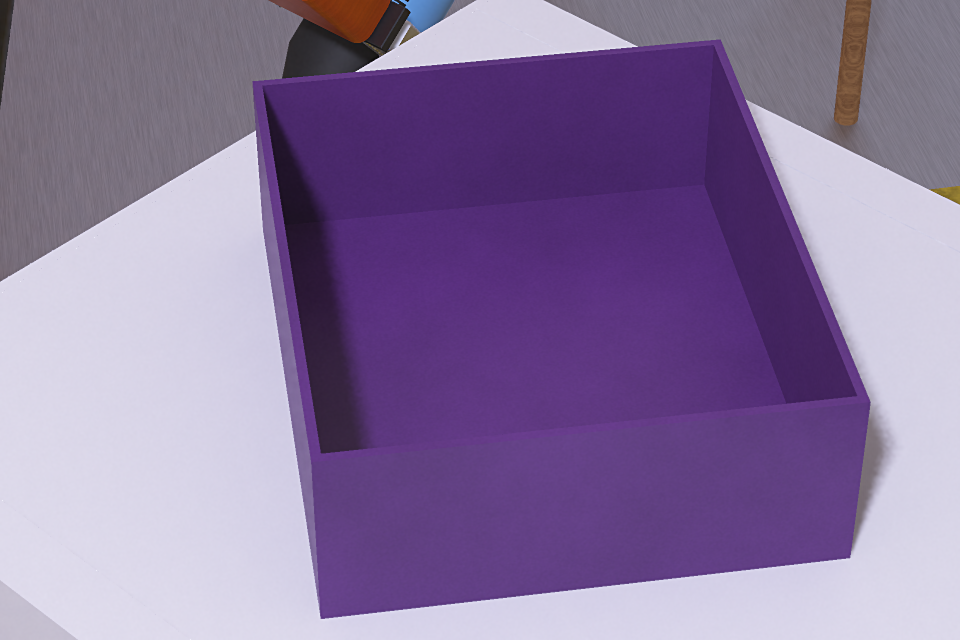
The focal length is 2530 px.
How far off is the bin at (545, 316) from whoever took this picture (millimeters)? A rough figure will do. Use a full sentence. From the viewpoint of this photo, the bin at (545, 316) is 683 mm away.
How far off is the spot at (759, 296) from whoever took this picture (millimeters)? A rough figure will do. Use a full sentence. From the viewpoint of this photo, the spot at (759, 296) is 674 mm away.
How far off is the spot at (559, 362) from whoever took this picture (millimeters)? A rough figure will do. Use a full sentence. From the viewpoint of this photo, the spot at (559, 362) is 668 mm away.
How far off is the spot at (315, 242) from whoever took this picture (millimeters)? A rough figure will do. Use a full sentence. From the viewpoint of this photo, the spot at (315, 242) is 708 mm away.
